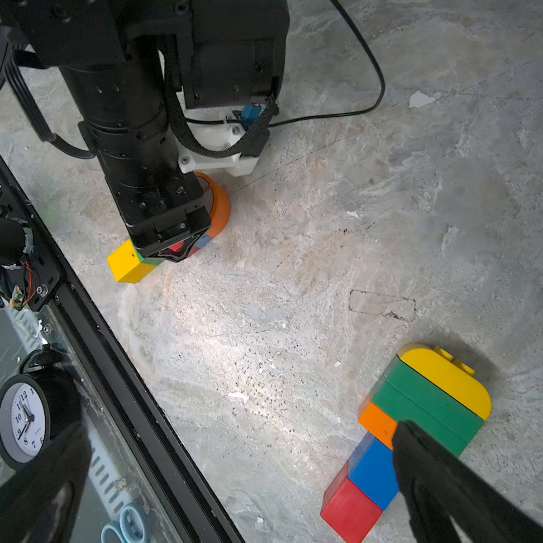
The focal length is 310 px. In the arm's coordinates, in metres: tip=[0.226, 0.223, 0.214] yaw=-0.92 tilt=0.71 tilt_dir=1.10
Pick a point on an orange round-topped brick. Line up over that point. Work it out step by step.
Orange round-topped brick: at (218, 207)
Going straight down, the gripper lands at: (314, 361)
Error right in the picture ~ -0.089 m
Error up in the picture ~ 0.143 m
Picture right, in the arm's axes = (cos(yaw), sin(yaw)) = (cos(-0.92), sin(-0.92)) = (0.606, -0.796)
Picture up, in the arm's axes = (-sin(yaw), cos(yaw)) = (0.796, 0.606)
Move = error right * picture right + error up * picture up = -0.089 * (0.606, -0.796) + 0.143 * (0.796, 0.606) = (0.060, 0.158) m
Goal = tip + move = (0.226, 0.223) + (0.060, 0.158) = (0.286, 0.381) m
Distance to move = sqrt(0.060**2 + 0.158**2) = 0.169 m
Lined up before moving (within 0.02 m)? 0.169 >= 0.02, so no
